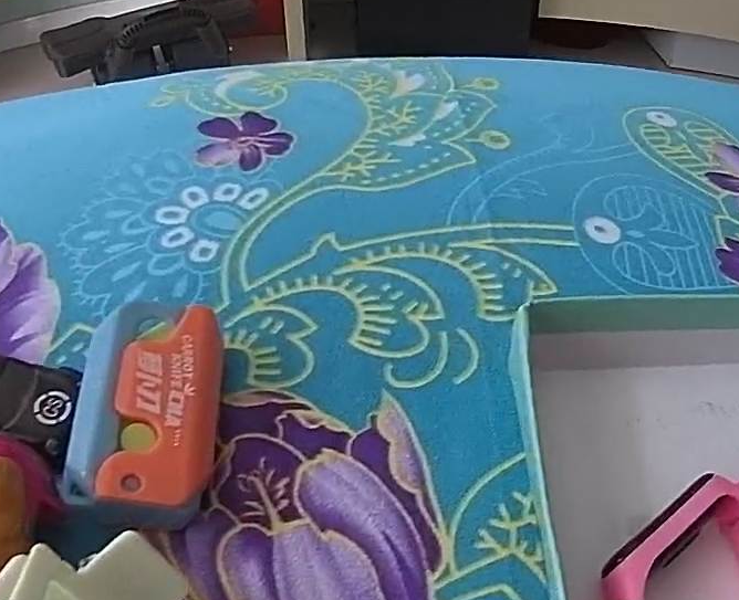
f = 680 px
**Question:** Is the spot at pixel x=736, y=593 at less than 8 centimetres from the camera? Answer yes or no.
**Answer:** No

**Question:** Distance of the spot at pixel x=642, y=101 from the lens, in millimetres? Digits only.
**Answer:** 328

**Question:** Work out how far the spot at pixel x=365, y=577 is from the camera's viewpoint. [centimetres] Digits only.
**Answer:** 16.9

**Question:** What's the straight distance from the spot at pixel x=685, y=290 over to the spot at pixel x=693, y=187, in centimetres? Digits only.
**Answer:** 6.8

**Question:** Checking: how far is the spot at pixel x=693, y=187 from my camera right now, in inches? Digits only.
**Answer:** 11.1

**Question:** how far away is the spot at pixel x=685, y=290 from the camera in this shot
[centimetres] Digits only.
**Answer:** 24.0

